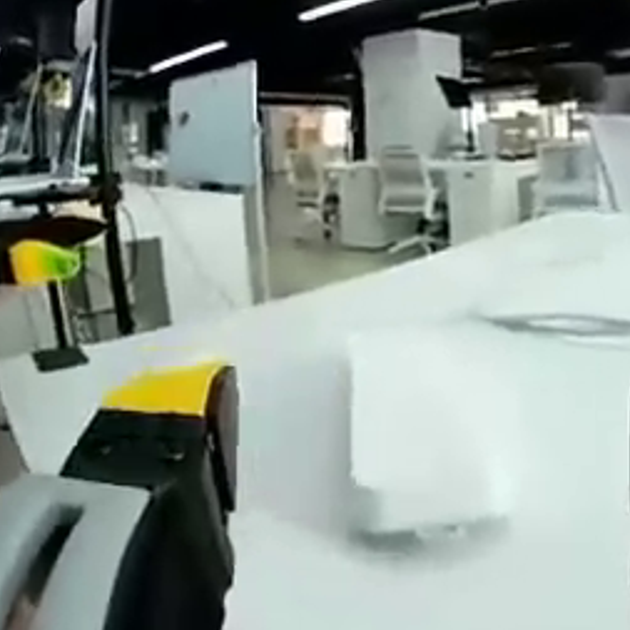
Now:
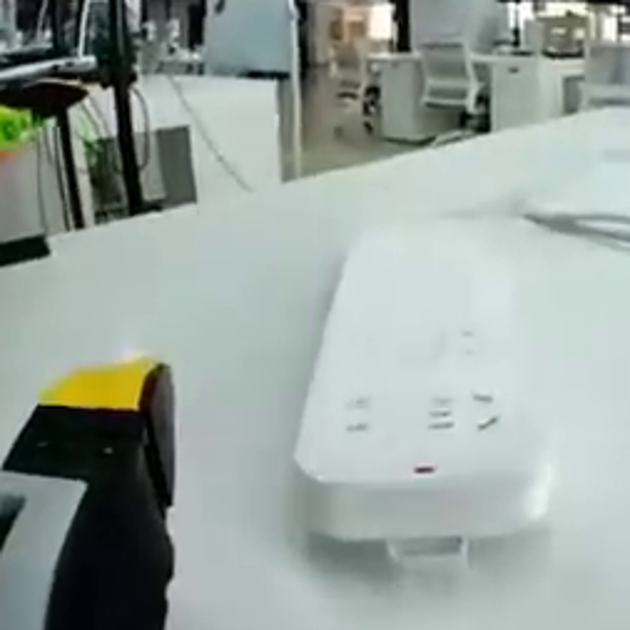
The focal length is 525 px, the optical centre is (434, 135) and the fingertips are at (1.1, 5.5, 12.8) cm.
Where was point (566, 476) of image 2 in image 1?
[525, 525]
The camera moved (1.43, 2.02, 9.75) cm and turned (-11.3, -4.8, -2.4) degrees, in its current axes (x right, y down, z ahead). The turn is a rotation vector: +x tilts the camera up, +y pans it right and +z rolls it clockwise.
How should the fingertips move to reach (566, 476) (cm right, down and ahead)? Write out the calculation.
Match in image 1: (525, 525)
Lens distortion: too large to triangulate
Depth by eye: about 15.1 cm
Right of the camera: about 4.6 cm
Down from the camera: about 12.0 cm
From the fingertips = (right, down, depth) - fingertips = (4.6, 12.0, 15.1) - (1.1, 5.5, 12.8) = (3.5, 6.5, 2.3) cm
If I closed now, would that point be between the fingertips? no
